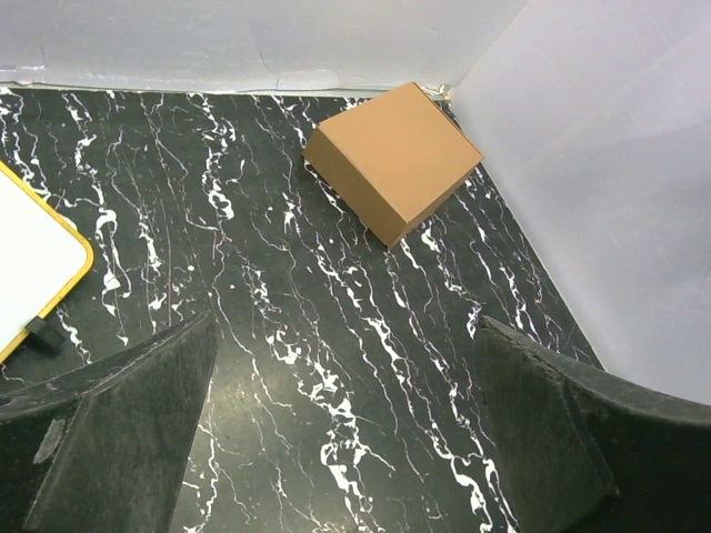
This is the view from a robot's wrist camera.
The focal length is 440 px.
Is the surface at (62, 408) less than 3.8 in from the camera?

yes

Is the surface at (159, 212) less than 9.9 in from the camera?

no

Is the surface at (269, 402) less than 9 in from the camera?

no

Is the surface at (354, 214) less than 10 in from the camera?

no

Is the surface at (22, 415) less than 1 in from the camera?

no

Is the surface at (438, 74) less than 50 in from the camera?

yes

